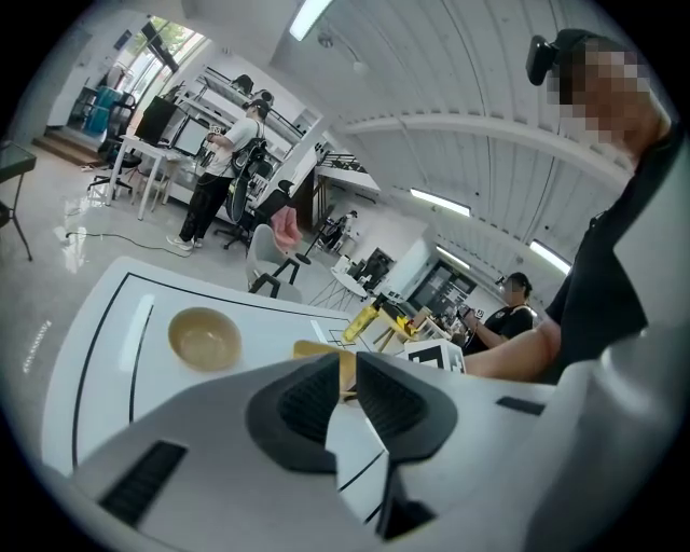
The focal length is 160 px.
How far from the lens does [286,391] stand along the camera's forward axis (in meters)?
0.061

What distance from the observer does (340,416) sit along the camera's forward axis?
273mm

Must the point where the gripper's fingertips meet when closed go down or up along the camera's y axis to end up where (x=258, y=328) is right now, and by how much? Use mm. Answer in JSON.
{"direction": "down", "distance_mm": 75}

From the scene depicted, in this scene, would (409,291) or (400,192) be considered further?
(409,291)

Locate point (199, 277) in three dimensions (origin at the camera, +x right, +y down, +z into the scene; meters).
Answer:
(-1.383, 0.040, 1.237)

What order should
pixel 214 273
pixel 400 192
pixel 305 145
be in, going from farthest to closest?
pixel 400 192 > pixel 305 145 > pixel 214 273

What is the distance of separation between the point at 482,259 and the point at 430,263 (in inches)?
61.17

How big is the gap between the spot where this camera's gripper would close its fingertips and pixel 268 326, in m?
0.338

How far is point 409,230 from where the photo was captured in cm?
441.8

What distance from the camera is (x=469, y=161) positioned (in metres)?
1.633

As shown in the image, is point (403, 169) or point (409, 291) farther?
point (409, 291)

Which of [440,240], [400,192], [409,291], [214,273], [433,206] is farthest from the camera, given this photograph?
[409,291]

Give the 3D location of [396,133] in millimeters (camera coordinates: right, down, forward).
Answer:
(819, -2308, 2122)

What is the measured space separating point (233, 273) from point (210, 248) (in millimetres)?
484

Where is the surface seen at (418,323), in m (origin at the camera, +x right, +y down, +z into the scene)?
(1.384, 0.966, 2.884)

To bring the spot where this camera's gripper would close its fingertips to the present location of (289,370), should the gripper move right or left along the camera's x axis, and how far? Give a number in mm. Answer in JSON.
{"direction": "left", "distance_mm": 38}

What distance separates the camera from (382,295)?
516mm

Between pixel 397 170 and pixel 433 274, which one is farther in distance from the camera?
pixel 433 274

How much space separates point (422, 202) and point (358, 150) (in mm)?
1888

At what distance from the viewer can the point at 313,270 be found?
3.388m

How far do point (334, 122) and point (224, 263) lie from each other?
10.475 feet

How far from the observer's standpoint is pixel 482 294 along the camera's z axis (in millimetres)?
4049

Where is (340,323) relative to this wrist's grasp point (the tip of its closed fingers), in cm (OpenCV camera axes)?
(-3.1, 14.1, 49.9)

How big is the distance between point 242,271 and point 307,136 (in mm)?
2633

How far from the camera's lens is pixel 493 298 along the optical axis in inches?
152.91

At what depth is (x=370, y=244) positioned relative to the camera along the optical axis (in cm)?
476.7

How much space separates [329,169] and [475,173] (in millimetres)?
4753
